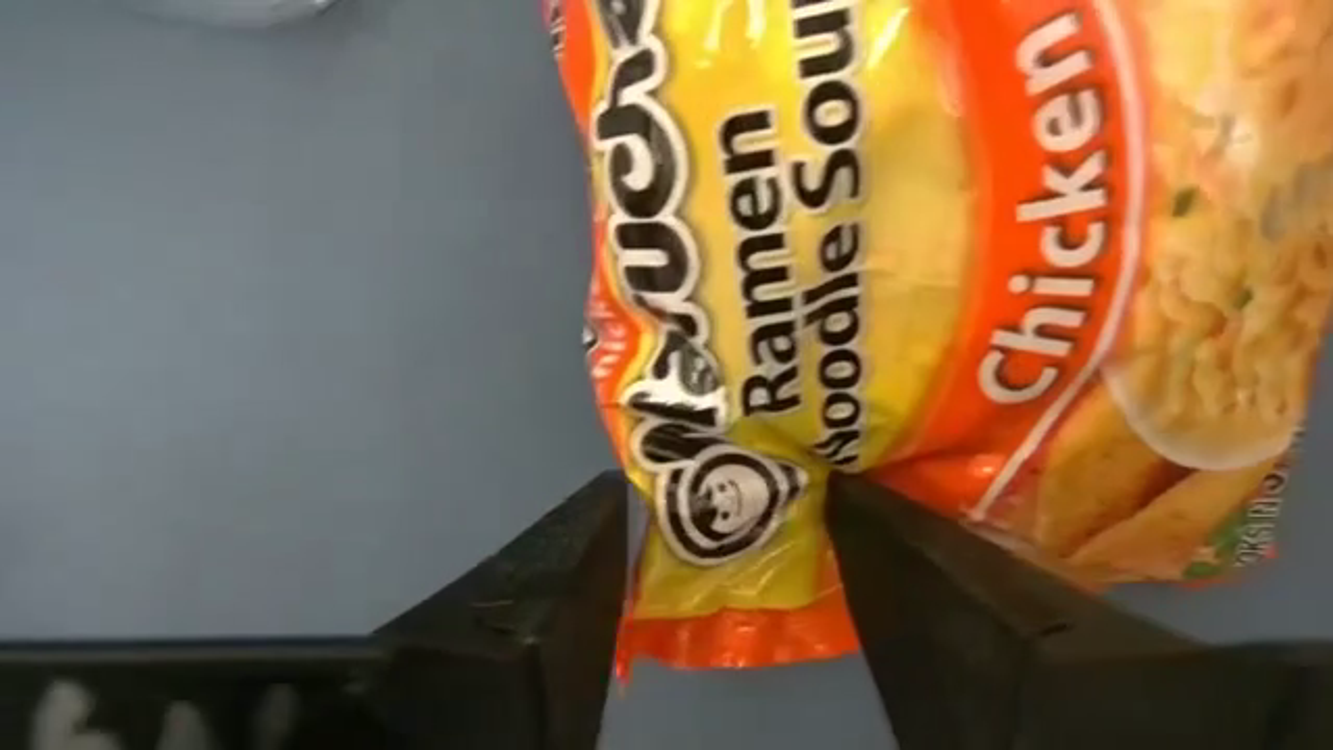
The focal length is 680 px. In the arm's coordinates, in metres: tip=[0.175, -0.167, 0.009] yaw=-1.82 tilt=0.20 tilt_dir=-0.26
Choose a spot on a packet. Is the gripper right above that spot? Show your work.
Packet: pixel (965, 263)
Where the gripper would land: (734, 499)
Offset right in the picture ≈ 0.029 m
Offset up in the picture ≈ 0.037 m
Picture right, in the arm's axes = (cos(yaw), sin(yaw)) = (cos(-1.82), sin(-1.82)) = (-0.247, -0.969)
Picture up, in the arm's axes = (-sin(yaw), cos(yaw)) = (0.969, -0.247)
Move = offset right * picture right + offset up * picture up = 0.029 * (-0.247, -0.969) + 0.037 * (0.969, -0.247) = (0.029, -0.037) m
Goal = tip + move = (0.175, -0.167) + (0.029, -0.037) = (0.204, -0.204) m
Distance to move = sqrt(0.029^2 + (-0.037)^2) = 0.047 m
Lined up (within 0.02 m)? 0.047 >= 0.02, so no
